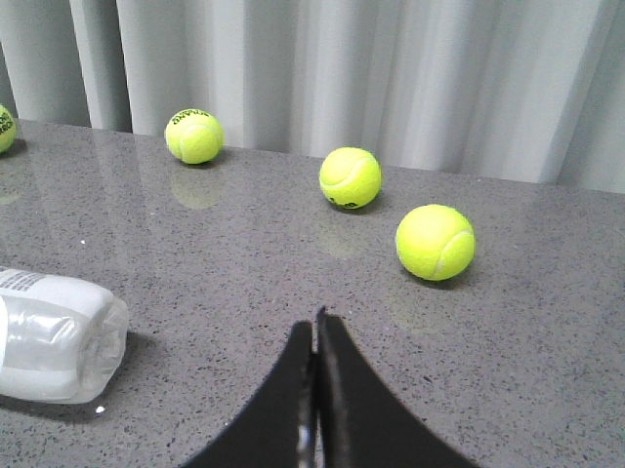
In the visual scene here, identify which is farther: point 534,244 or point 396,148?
point 396,148

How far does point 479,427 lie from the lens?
0.989ft

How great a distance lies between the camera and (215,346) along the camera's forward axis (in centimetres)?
34.6

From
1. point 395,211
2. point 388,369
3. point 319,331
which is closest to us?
point 319,331

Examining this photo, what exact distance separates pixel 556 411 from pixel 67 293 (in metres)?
0.313

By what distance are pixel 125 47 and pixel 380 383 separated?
65.2 cm

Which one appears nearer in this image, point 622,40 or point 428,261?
point 428,261

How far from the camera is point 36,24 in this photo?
25.26 inches

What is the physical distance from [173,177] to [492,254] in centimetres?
36.5

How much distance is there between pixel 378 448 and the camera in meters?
0.065

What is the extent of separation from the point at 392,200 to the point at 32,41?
0.524m

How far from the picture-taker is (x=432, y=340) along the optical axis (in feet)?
1.193

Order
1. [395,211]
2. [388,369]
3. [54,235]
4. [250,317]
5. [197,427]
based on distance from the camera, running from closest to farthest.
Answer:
[197,427]
[388,369]
[250,317]
[54,235]
[395,211]

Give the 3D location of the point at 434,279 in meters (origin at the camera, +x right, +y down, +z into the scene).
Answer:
(0.106, 0.048, 0.411)

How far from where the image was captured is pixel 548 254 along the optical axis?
18.78 inches

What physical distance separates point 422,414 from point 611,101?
495mm

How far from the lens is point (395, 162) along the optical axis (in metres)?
0.665

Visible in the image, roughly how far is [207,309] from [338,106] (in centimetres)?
34.4

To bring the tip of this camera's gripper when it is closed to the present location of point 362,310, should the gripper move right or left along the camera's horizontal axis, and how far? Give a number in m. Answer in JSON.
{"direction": "right", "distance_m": 0.040}

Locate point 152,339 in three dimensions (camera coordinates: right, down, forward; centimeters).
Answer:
(-11.3, 8.4, 34.8)

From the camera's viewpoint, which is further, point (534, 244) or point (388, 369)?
point (534, 244)

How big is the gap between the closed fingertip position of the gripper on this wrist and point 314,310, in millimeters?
271

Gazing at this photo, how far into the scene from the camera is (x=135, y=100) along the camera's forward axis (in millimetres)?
666

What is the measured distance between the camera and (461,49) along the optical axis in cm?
56.6

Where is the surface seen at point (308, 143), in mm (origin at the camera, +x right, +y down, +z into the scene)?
(-2, -109, 663)

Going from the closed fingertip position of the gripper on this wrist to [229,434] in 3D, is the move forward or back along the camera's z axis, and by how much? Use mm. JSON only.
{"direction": "back", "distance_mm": 47}

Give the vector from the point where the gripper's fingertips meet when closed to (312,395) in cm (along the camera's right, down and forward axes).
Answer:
(-0.3, -0.1, -3.1)
